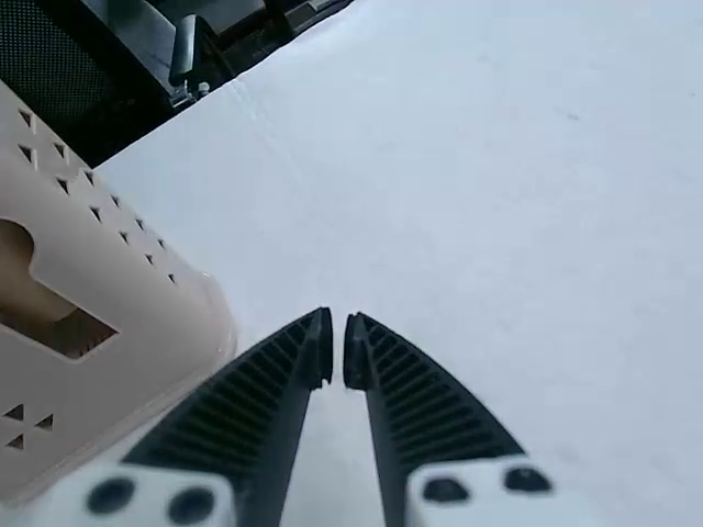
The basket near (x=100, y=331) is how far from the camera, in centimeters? 19.6 centimeters
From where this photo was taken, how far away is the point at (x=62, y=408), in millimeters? 207 millimeters
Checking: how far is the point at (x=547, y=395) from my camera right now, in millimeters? 188 millimeters
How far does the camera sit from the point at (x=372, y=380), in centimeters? 11.0 centimeters
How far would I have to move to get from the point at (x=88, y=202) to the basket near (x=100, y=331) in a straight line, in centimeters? 5.1 centimeters
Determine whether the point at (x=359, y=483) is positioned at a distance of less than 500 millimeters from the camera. yes
